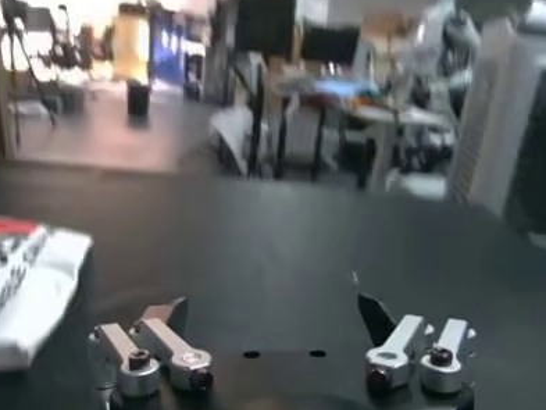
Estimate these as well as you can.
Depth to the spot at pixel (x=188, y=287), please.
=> I'd estimate 46.5 centimeters.
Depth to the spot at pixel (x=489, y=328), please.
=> I'd estimate 47.1 centimeters.
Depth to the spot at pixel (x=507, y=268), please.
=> I'd estimate 61.5 centimeters.
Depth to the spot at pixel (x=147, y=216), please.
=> I'd estimate 62.3 centimeters.
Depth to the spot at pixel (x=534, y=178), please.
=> I'd estimate 117.3 centimeters.
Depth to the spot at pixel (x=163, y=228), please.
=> I'd estimate 59.1 centimeters.
